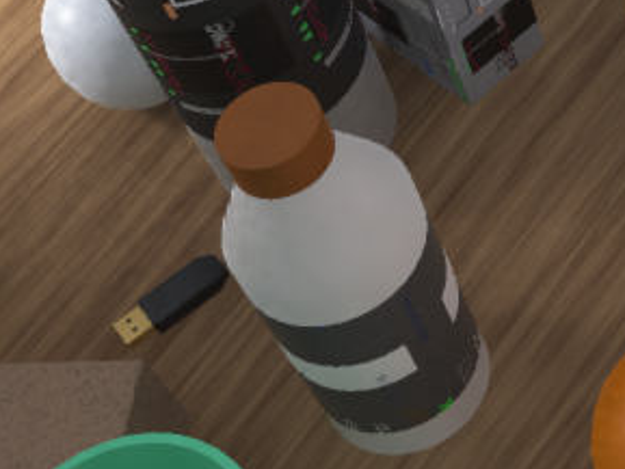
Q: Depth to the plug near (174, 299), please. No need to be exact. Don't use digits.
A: five hundred thirty-three millimetres
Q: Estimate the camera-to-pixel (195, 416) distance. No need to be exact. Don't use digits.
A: five hundred nine millimetres
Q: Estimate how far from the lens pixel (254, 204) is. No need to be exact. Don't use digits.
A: three hundred ninety-seven millimetres
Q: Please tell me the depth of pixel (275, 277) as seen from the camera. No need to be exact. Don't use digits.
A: four hundred three millimetres
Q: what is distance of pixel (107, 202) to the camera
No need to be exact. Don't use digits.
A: five hundred eighty-five millimetres
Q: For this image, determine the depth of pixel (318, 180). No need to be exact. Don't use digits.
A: three hundred ninety-one millimetres
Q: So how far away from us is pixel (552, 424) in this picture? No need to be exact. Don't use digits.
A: four hundred fifty-nine millimetres
